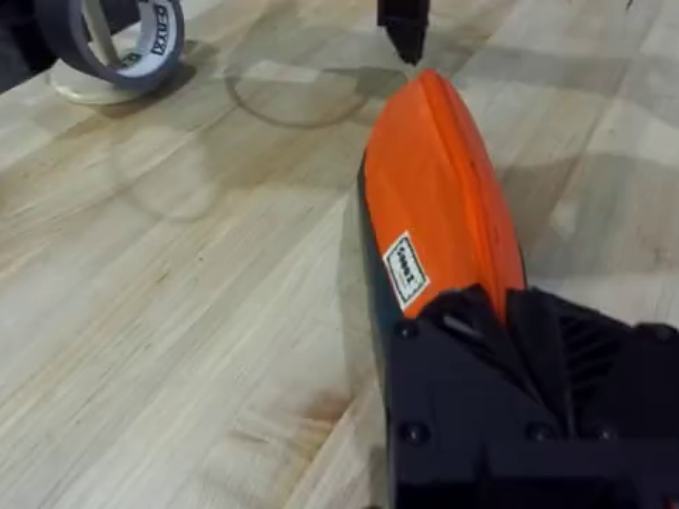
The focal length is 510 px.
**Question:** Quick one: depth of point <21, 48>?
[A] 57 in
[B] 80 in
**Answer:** [B]

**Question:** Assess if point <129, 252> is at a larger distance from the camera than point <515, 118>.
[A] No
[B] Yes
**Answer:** [A]

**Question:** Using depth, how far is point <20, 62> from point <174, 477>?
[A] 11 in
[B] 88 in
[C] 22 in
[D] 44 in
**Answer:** [B]

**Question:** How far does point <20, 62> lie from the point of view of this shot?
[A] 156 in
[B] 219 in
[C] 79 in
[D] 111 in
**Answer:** [C]

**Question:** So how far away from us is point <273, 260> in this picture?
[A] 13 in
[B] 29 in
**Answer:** [A]

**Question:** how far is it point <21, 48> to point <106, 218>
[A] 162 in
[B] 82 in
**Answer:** [B]

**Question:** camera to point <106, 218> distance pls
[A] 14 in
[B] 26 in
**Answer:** [A]

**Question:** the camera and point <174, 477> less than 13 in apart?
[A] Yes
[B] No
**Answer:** [A]

